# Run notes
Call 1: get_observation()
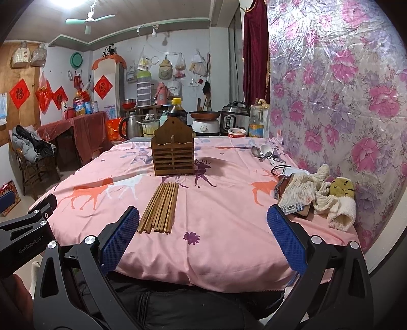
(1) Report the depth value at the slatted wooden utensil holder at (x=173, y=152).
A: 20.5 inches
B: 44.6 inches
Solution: A
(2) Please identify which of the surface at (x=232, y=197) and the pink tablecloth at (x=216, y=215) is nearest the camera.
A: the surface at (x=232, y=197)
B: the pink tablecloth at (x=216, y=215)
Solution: B
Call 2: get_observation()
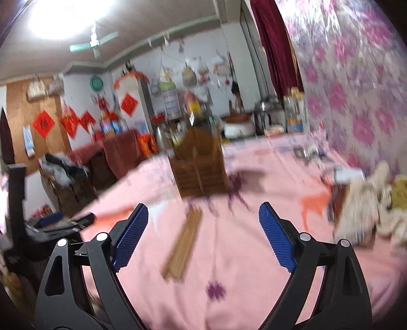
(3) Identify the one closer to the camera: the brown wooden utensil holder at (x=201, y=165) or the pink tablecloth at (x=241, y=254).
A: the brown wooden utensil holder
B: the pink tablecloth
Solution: B
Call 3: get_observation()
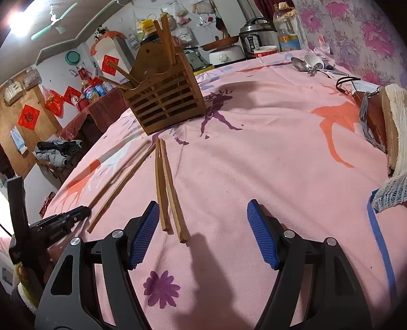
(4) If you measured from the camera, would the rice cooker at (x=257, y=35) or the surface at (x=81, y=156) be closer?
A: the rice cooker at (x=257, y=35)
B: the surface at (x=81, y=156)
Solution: A
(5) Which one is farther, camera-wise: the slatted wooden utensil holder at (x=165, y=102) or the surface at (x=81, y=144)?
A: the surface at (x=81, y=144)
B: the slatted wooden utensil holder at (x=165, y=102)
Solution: A
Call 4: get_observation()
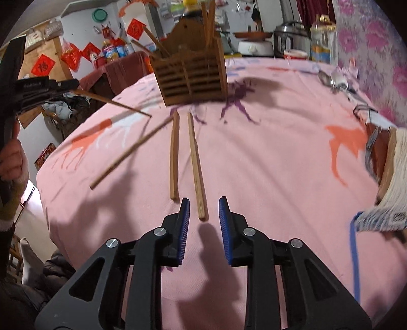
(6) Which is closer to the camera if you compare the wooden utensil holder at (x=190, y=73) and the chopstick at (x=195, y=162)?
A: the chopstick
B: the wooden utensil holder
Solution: A
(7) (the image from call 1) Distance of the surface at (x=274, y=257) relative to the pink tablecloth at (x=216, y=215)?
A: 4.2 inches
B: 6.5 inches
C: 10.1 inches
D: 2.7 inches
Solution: B
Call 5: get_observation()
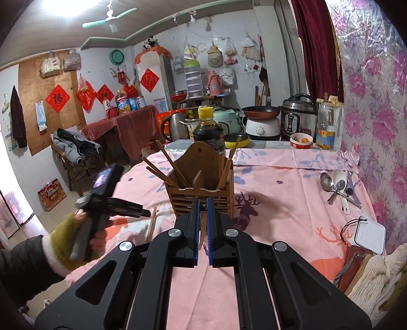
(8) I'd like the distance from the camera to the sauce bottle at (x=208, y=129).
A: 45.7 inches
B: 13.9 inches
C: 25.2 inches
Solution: B
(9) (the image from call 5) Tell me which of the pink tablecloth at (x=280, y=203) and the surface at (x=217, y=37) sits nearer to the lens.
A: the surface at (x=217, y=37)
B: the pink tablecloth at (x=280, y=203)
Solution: B
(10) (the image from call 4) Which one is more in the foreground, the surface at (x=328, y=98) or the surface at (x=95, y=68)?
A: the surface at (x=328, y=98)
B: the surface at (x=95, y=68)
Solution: A
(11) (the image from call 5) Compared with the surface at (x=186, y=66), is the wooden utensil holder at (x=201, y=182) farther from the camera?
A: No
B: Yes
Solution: A
